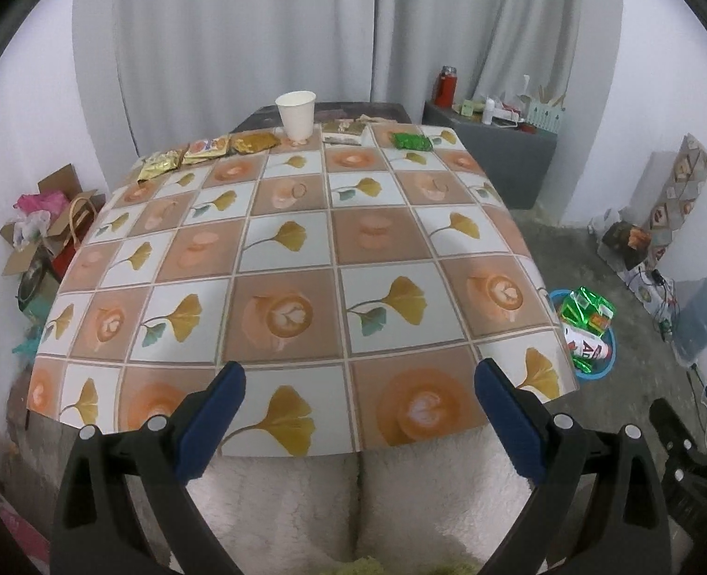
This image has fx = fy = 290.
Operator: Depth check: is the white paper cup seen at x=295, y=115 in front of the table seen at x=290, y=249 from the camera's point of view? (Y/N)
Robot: N
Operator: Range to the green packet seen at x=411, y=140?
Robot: 45.4 centimeters
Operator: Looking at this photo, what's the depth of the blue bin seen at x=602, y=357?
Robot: 46.6 centimeters
